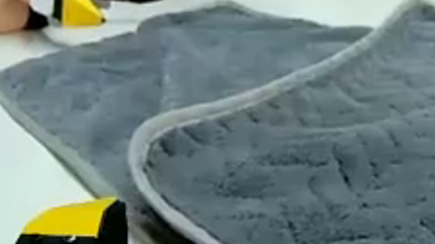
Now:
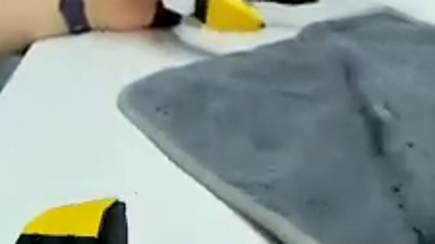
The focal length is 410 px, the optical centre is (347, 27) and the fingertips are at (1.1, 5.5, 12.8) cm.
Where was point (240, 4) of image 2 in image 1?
[88, 3]
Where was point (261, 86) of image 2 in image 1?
[92, 67]
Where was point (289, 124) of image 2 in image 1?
[101, 94]
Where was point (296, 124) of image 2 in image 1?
[105, 93]
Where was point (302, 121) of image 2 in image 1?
[111, 90]
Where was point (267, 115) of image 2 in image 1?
[89, 88]
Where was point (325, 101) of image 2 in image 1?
[141, 77]
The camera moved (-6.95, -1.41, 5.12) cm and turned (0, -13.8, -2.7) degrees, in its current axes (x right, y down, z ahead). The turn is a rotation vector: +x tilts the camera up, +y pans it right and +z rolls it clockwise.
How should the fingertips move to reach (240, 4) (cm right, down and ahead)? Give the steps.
Same point in image 1: (88, 3)
Lens distortion: too large to triangulate
Depth ≈ 32.3 cm
Right of the camera ≈ -8.6 cm
Down from the camera ≈ -1.8 cm
From the fingertips = (right, down, depth) − fingertips = (-8.6, -1.8, 32.3) − (1.1, 5.5, 12.8) = (-9.7, -7.3, 19.5) cm
Would the fingertips close on that exact spot? no
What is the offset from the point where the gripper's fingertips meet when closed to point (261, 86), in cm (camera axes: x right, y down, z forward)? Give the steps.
Same point in image 1: (92, 67)
Lens distortion: too large to triangulate
Depth ≈ 25.1 cm
Right of the camera = (x − centre x) × depth ÷ focal length = (261 − 347) × 25.1 ÷ 410 = -5.3 cm
Down from the camera = (y − centre y) × depth ÷ focal length = (86 − 27) × 25.1 ÷ 410 = 3.6 cm
From the fingertips = (right, down, depth) − fingertips = (-5.3, 3.6, 25.1) − (1.1, 5.5, 12.8) = (-6.4, -1.9, 12.3) cm
Would the fingertips close on that exact spot? no
